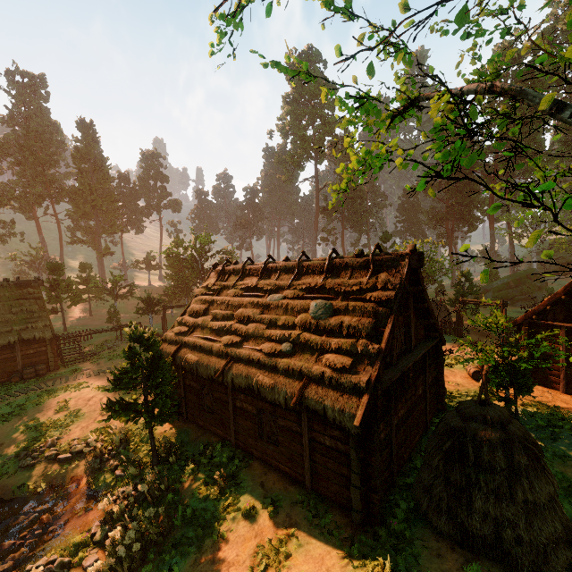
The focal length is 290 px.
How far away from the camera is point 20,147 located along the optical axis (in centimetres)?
5006

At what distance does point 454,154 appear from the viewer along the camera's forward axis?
162 inches

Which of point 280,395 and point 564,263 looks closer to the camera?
point 280,395

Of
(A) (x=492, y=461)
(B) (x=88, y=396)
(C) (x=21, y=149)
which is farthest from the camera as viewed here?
(C) (x=21, y=149)

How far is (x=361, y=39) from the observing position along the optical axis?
18.6 ft

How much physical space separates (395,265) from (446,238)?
61994 mm

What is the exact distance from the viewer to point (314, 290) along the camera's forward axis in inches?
476

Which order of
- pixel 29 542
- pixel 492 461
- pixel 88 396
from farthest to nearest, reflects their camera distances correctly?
pixel 88 396
pixel 29 542
pixel 492 461

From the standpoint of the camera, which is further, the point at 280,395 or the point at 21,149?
the point at 21,149

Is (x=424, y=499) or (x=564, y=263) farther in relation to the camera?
(x=564, y=263)

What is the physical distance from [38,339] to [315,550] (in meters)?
26.9

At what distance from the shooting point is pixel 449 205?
60.1 m

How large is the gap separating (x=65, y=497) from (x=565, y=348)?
24749 mm

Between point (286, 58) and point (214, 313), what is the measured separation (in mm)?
11937

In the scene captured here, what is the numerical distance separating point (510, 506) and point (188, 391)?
1297cm

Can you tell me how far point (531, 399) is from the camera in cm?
1471

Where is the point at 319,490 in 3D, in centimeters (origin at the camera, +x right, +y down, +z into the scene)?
(111, 674, 945)

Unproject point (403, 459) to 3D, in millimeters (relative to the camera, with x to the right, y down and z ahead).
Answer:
(4321, 6392, 10516)

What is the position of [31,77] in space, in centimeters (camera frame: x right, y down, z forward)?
(-5004, -4107, 5628)

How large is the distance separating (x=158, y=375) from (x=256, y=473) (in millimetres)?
5529

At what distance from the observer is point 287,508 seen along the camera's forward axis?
29.5ft

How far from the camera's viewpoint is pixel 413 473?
33.3 feet

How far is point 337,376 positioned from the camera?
8680mm
